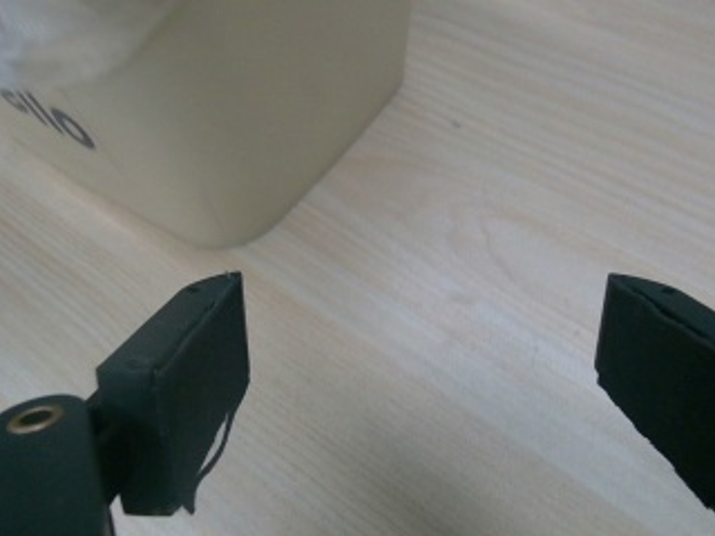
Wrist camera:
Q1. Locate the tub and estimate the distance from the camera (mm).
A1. (229, 123), 142 mm

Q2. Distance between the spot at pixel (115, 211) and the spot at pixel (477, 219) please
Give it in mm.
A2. About 144 mm

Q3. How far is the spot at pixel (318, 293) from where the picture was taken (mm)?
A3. About 175 mm

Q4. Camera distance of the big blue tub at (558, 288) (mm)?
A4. Can't see any big blue tub

